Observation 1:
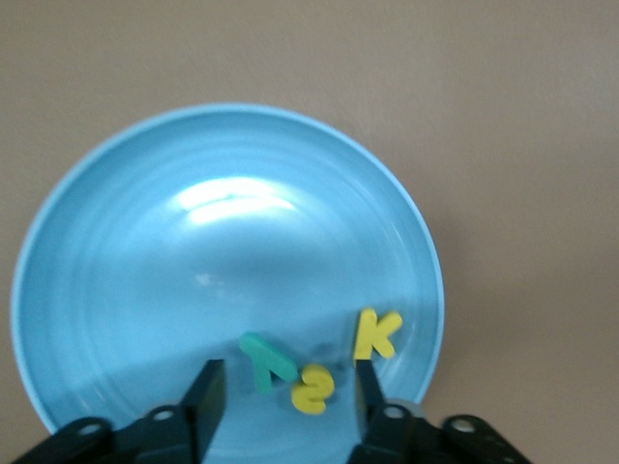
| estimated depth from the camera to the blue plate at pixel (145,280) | 19 centimeters |
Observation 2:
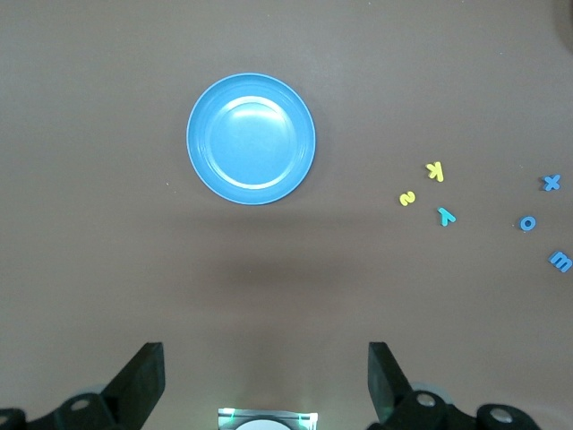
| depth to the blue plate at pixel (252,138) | 55 centimeters |
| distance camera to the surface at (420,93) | 54 centimeters |
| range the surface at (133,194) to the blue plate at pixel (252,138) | 22 centimeters |
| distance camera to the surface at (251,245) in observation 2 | 59 centimeters |
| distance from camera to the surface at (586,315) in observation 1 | 22 centimeters |
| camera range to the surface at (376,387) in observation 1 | 13 centimeters |
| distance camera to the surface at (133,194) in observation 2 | 57 centimeters |
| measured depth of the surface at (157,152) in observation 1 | 18 centimeters |
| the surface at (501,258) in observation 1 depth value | 21 centimeters |
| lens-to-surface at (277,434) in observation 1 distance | 20 centimeters |
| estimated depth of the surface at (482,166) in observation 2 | 56 centimeters |
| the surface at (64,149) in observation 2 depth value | 56 centimeters |
